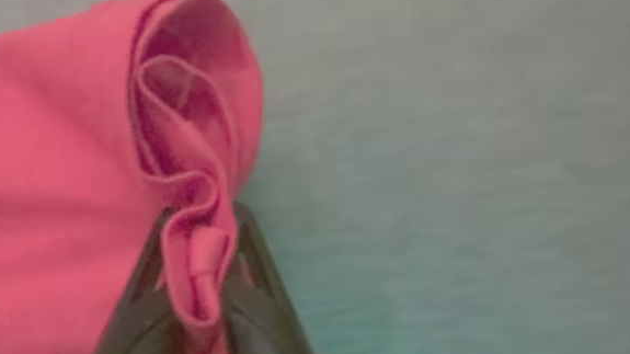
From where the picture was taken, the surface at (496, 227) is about 15.4 cm away.
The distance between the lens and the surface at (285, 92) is 16.4 cm.
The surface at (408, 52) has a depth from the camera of 17.7 cm.
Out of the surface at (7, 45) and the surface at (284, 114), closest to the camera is the surface at (7, 45).
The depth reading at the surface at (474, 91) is 17.3 cm.
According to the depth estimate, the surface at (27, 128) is 12.9 cm from the camera.
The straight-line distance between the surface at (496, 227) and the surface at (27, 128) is 12.6 cm.
